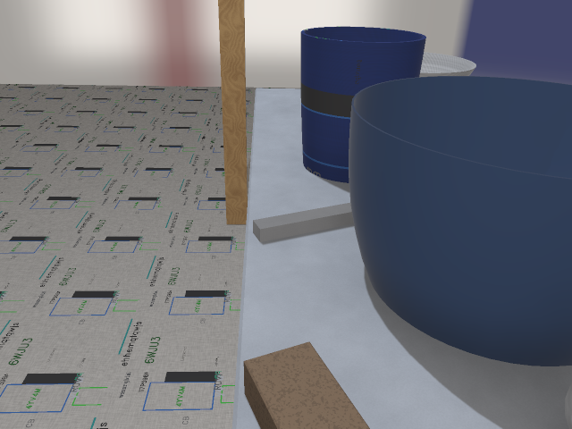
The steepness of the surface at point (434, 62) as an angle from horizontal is 58 degrees.
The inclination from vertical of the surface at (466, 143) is 8 degrees.
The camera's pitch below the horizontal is 27 degrees.
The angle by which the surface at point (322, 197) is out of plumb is 90 degrees.
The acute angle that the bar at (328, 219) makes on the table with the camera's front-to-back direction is 66 degrees.
